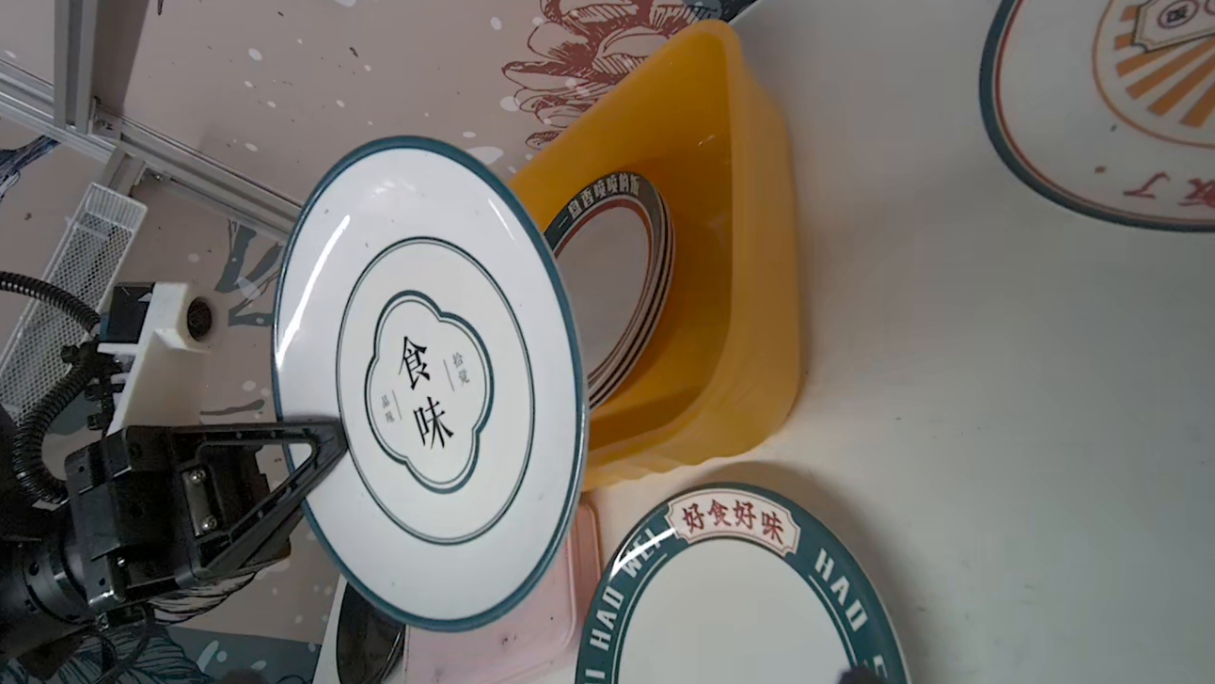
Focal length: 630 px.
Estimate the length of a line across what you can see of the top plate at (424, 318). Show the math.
Real span ≈ 17.6 cm
Opposite edges: (361, 148), (499, 615)
Span in pixels = √((499 - 361)² + (615 - 148)²) = 487 px
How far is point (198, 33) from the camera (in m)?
0.608
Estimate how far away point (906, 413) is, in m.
0.271
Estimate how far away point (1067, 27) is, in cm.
26.6
